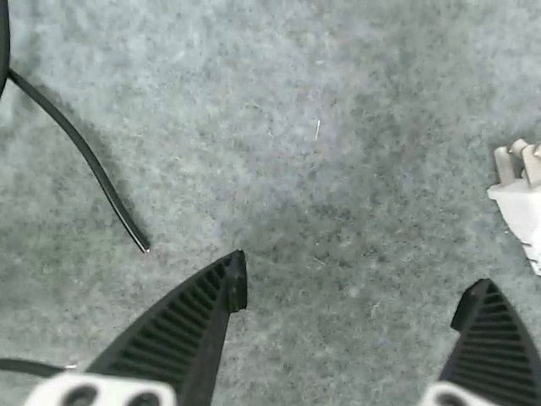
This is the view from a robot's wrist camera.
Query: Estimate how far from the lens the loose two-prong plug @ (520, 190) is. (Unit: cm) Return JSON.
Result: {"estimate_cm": 14.1}
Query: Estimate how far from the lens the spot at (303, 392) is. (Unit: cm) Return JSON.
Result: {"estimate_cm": 14.5}
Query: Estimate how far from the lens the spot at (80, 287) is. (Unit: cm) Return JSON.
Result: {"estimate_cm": 13.9}
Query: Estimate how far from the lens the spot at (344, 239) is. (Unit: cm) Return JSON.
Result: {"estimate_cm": 15.0}
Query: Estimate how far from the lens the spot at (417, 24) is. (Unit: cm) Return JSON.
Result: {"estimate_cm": 15.6}
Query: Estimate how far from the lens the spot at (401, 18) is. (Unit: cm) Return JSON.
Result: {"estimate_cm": 15.5}
